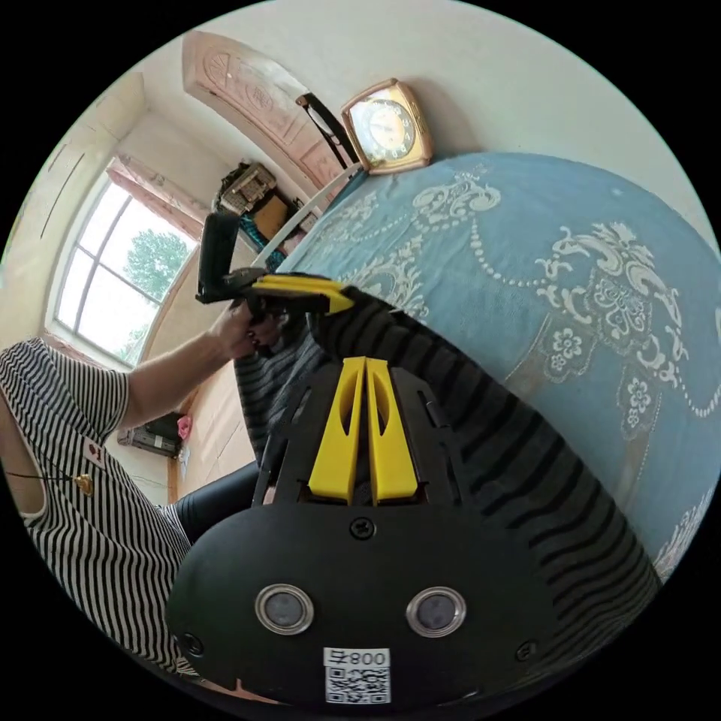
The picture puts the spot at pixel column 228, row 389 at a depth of two hundred twenty-two centimetres.
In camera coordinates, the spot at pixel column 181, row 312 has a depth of two hundred forty-four centimetres.
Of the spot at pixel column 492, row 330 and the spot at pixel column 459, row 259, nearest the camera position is the spot at pixel column 492, row 330.
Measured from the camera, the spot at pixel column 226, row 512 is thirty-two centimetres away.
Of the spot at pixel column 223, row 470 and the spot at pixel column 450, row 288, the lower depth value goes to the spot at pixel column 450, row 288.
